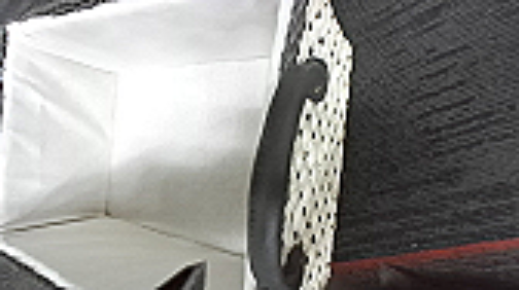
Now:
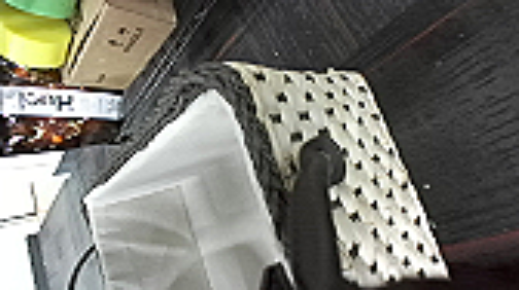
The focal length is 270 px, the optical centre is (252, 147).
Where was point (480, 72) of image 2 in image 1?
[424, 13]
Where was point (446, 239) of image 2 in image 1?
[338, 251]
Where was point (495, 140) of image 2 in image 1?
[426, 114]
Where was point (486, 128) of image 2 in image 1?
[417, 94]
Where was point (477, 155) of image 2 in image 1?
[398, 134]
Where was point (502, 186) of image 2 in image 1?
[421, 182]
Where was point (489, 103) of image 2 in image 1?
[428, 59]
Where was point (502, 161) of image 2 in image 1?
[428, 146]
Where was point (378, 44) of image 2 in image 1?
out of view
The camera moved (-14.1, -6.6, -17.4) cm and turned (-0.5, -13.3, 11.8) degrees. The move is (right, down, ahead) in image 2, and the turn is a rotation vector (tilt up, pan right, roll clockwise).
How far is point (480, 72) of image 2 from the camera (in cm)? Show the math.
Same point in image 1: (424, 13)
Lens distortion: small
Corrected for the turn = (424, 13) rotated by (0.5, 13.3, -11.8) degrees = (489, -62)
Parallax in y = -62 - 72 = -134 px
Pixels from centre = -62 - 147 = -209 px
Depth = (focal length * move down - pixels from centre * move ahead) / parallax = (270 * (-6.6) - (-209) * (-17.4)) / (-134) = (-1782 - 3636.6) / (-134) = -5418.6 / (-134) = 40.4 cm
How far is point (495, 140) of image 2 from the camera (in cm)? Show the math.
Same point in image 1: (426, 114)
Lens distortion: small
Corrected for the turn = (426, 114) rotated by (0.5, 13.3, -11.8) degrees = (518, 55)
Parallax in y = 55 - 140 = -85 px
Pixels from centre = 55 - 147 = -92 px
Depth = (focal length * move down - pixels from centre * move ahead) / parallax = (270 * (-6.6) - (-92) * (-17.4)) / (-85) = (-1782 - 1600.8) / (-85) = -3382.8 / (-85) = 39.8 cm
